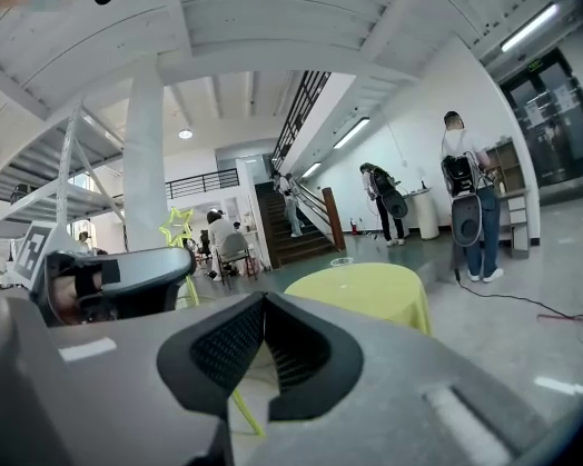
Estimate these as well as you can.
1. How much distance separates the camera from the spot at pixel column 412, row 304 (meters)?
roughly 0.470 m
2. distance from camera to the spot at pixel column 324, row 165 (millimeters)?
roughly 5037 mm
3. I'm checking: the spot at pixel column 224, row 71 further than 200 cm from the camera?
no
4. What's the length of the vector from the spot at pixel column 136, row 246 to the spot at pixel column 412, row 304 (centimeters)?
roughly 129.8 cm
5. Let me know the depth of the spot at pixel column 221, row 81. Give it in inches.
roughly 162.3 in
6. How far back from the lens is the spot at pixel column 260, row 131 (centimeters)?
roughly 669.9 cm
